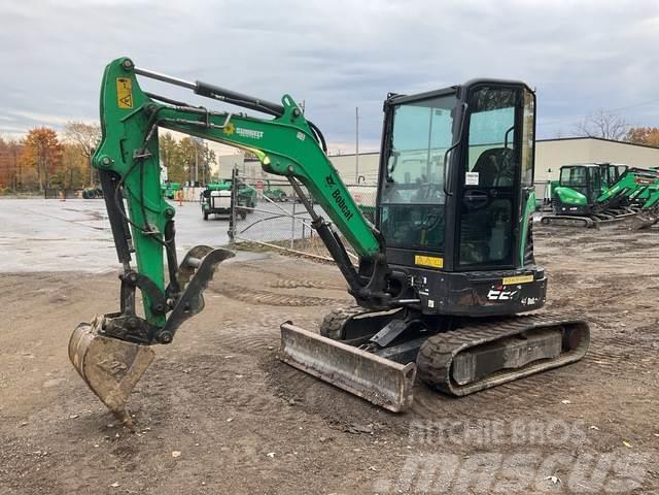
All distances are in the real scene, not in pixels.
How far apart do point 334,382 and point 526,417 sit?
170 cm

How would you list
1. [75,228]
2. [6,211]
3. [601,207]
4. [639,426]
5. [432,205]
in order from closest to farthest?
[639,426] < [432,205] < [75,228] < [601,207] < [6,211]

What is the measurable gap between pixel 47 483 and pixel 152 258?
1.63 metres

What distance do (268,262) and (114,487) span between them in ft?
34.2

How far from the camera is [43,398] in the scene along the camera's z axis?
5.09 metres

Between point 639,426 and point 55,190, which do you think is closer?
point 639,426

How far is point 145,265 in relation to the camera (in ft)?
13.9

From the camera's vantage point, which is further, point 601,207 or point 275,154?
point 601,207

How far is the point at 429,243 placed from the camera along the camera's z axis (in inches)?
216

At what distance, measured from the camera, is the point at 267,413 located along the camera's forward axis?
4793 millimetres

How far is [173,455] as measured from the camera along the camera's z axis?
4023mm

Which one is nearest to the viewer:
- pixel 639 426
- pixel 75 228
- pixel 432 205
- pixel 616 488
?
pixel 616 488

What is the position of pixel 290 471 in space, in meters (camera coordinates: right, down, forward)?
(-0.26, 1.51, 3.83)

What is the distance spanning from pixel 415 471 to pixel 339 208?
2.27 meters

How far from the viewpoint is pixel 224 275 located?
11789 millimetres

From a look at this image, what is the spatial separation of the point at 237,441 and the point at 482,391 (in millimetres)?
2385

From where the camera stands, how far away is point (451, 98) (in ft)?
17.2

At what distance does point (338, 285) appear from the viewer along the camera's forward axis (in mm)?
11180

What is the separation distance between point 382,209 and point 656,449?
3177mm

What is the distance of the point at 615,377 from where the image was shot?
5.79m

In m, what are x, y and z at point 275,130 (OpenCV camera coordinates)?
(-0.44, -0.95, 4.62)

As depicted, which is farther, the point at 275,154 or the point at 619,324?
the point at 619,324

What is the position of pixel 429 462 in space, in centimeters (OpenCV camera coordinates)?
(70, 150, 398)
